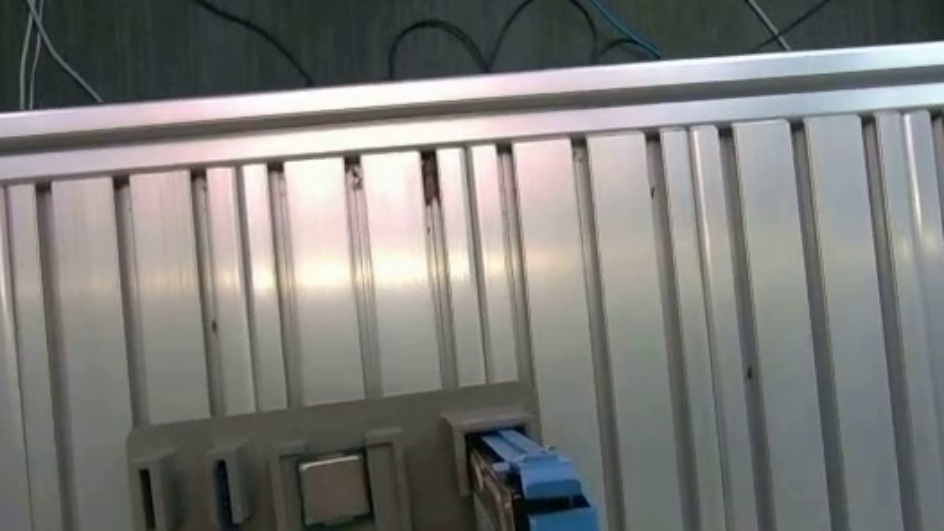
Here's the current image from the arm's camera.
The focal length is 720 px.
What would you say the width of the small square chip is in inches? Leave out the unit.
1.2
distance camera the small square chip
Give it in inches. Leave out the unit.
13.7
